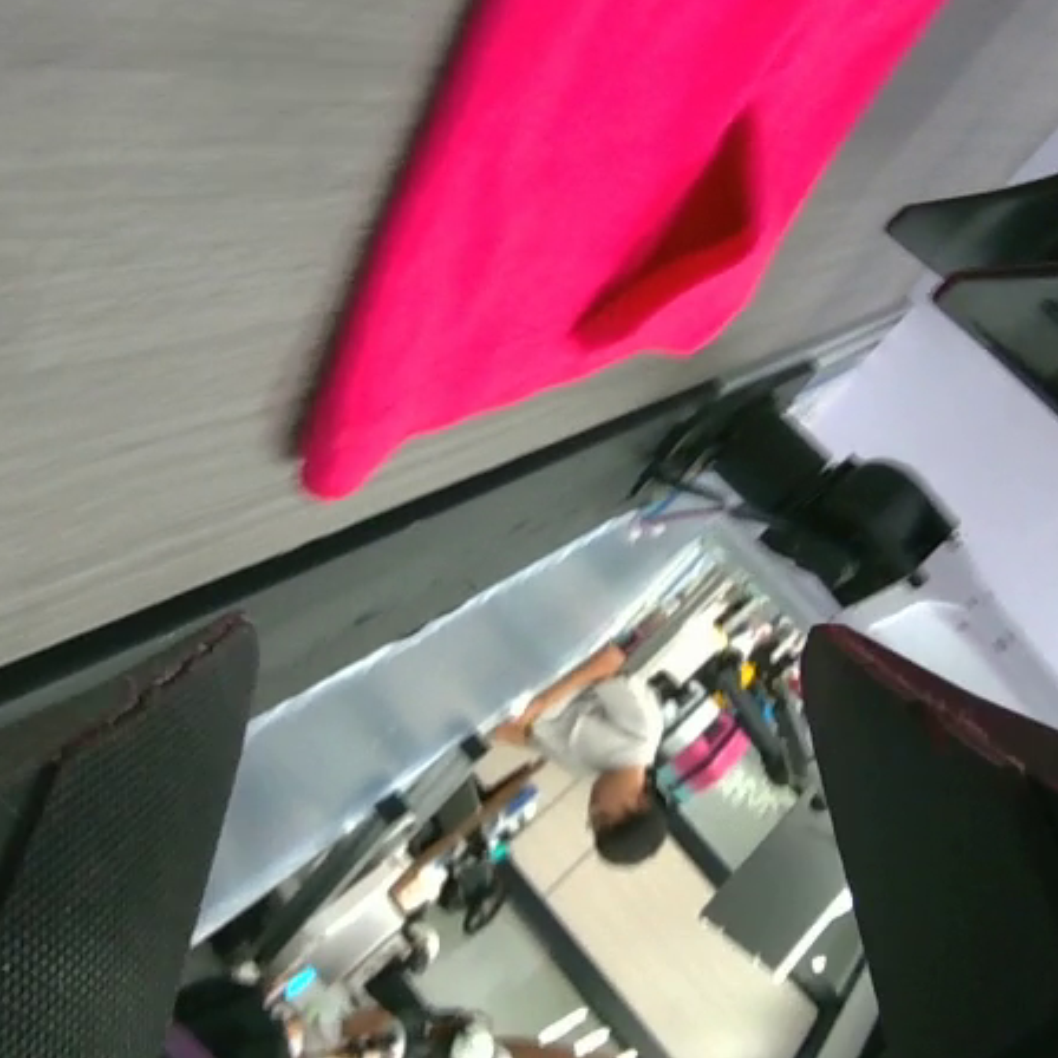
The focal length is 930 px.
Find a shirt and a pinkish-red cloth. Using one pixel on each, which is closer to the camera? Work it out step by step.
Shirt: pixel (608, 726), depth ≈ 284.8 cm
Pinkish-red cloth: pixel (650, 98), depth ≈ 22.3 cm
Depths: 22.3 < 284.8
Closer to the camera: pinkish-red cloth
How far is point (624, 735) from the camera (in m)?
2.82
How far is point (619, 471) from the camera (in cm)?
51.7
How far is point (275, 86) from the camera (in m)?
0.15
